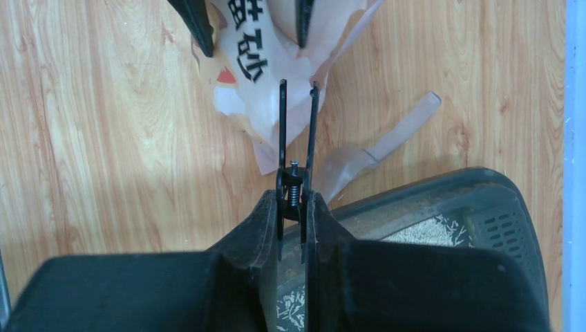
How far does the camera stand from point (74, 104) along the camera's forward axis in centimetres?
31.8

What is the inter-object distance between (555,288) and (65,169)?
66.4cm

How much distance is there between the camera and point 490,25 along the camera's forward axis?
37.2 centimetres

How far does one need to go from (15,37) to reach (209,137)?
219mm

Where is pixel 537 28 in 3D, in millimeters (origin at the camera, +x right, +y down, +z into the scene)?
(321, -176, 381)

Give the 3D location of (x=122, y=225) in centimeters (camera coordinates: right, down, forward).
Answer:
(-19.2, 7.0, 33.7)

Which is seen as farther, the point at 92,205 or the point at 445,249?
the point at 92,205

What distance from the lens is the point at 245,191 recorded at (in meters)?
0.35

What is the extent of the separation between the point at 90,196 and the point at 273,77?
0.929 ft

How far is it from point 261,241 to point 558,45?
0.50 meters

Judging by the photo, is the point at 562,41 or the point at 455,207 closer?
the point at 455,207

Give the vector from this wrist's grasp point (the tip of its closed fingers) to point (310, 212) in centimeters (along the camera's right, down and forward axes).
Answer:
(1.4, 0.0, -3.7)

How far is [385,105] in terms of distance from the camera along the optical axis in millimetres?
364

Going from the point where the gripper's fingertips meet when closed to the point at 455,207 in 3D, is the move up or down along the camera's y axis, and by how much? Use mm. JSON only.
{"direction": "down", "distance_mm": 25}

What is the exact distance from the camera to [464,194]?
0.979ft

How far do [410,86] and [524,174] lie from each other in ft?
0.67

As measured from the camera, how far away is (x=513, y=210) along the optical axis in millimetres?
315

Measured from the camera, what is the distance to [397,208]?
0.976 ft

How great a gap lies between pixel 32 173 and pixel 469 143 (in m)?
0.52

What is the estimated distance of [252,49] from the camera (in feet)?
0.55

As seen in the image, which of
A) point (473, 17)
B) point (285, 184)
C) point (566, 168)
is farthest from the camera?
point (566, 168)

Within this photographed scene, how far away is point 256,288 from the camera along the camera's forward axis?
0.205ft

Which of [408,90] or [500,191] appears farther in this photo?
[408,90]

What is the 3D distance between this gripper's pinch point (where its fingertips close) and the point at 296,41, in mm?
95

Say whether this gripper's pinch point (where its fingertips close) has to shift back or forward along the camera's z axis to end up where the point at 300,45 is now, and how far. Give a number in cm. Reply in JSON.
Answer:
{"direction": "forward", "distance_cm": 2.8}

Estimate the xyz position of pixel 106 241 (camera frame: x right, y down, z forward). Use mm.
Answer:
(-210, 88, 336)

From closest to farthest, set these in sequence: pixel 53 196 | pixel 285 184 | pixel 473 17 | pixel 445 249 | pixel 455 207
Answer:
pixel 445 249 < pixel 285 184 < pixel 455 207 < pixel 53 196 < pixel 473 17
